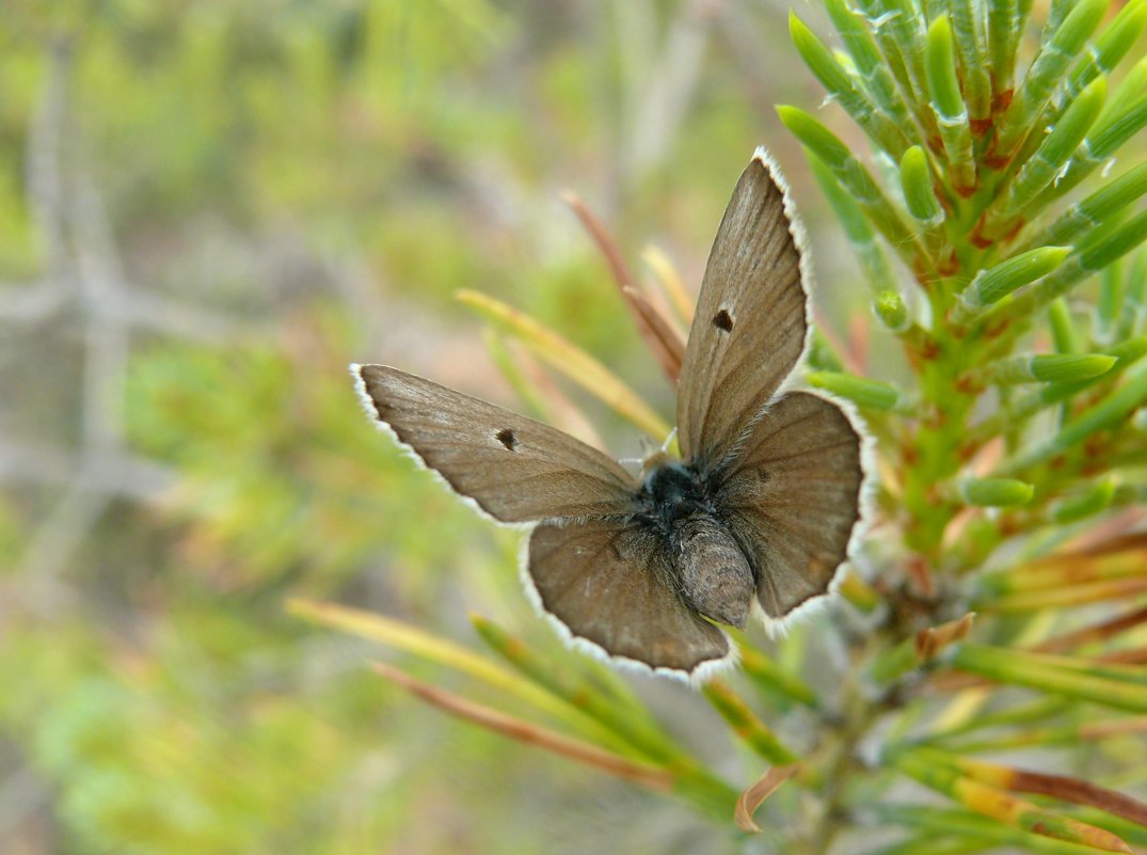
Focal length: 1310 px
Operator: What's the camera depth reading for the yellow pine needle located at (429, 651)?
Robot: 6.2cm
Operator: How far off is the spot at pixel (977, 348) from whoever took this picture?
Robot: 4.9cm
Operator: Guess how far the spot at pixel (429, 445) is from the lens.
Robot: 5.8cm
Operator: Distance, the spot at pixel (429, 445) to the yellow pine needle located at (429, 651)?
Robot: 1.1cm
